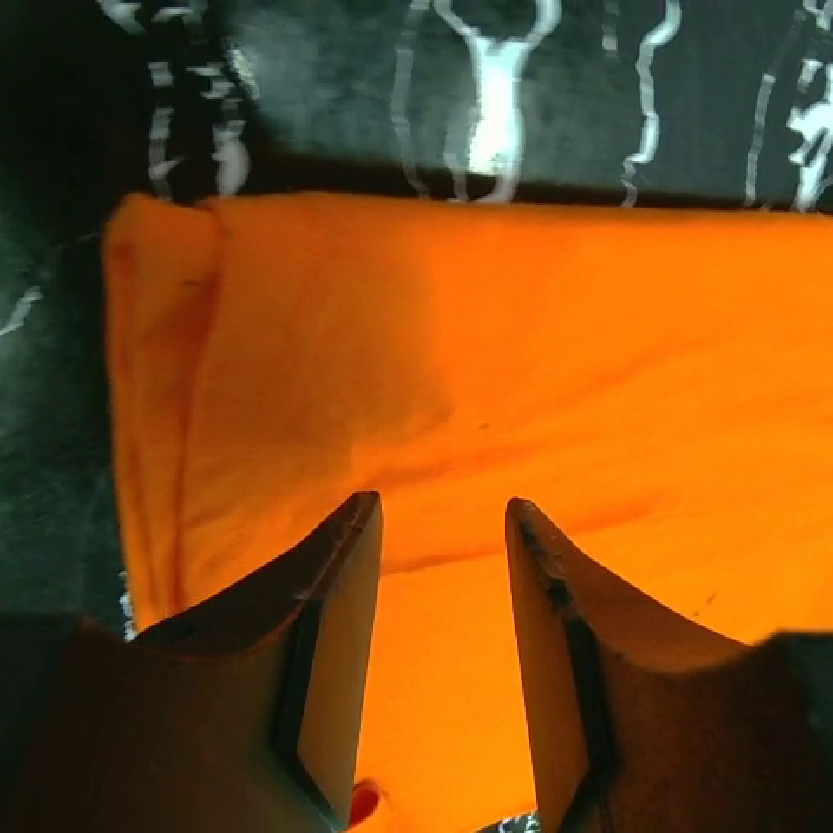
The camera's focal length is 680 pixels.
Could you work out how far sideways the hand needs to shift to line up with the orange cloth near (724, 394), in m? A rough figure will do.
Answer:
right: 0.09 metres
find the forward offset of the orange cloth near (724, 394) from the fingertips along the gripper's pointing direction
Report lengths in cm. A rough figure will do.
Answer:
7 centimetres
